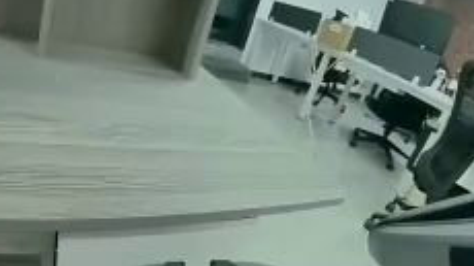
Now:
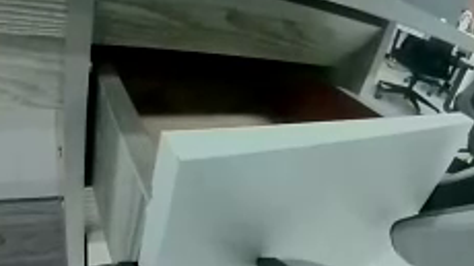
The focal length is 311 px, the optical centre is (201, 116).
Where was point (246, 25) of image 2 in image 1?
hidden
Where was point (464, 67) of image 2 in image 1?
[429, 129]
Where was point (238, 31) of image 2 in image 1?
hidden
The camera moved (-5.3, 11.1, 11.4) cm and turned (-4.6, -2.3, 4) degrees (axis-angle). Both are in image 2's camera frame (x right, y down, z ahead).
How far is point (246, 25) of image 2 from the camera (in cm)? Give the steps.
Match in image 1: hidden, so can't triangulate
Estimated depth ≈ 17.4 cm
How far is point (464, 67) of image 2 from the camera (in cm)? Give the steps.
Match in image 1: (429, 129)
Lens distortion: too large to triangulate
Estimated depth ≈ 129.1 cm
